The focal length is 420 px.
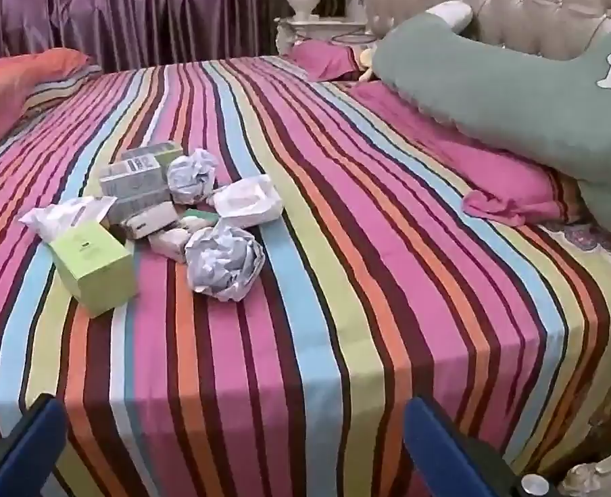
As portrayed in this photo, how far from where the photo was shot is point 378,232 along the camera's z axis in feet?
1.549

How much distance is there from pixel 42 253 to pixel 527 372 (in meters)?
0.546

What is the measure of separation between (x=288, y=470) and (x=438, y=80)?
0.708m

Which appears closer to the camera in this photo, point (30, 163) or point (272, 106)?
point (30, 163)

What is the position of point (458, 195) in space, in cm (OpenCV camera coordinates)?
(22.1, -7.7, 56.4)

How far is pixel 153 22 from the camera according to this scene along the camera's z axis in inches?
98.63

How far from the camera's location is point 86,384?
0.904 ft

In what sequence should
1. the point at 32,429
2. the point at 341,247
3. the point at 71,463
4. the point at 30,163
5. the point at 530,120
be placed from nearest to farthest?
the point at 32,429 → the point at 71,463 → the point at 341,247 → the point at 530,120 → the point at 30,163

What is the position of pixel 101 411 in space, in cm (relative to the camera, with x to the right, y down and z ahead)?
(-15.2, 12.3, 26.6)

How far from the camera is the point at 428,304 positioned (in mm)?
376

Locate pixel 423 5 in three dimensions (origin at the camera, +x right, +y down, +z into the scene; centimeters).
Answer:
(44.7, -85.3, 124.2)

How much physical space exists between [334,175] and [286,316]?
0.980 ft

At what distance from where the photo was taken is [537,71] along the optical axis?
56.5cm

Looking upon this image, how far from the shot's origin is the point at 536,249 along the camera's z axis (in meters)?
0.458

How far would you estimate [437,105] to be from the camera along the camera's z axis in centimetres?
70.8

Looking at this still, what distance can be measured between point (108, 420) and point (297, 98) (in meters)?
0.877

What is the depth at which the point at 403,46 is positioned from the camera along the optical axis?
918 mm

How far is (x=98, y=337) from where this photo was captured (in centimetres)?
31.8

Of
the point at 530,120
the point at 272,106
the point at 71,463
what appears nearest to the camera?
the point at 71,463

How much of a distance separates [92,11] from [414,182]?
2.869m

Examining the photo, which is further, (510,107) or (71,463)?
(510,107)

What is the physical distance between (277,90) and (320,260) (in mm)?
765

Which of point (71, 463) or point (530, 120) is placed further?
point (530, 120)
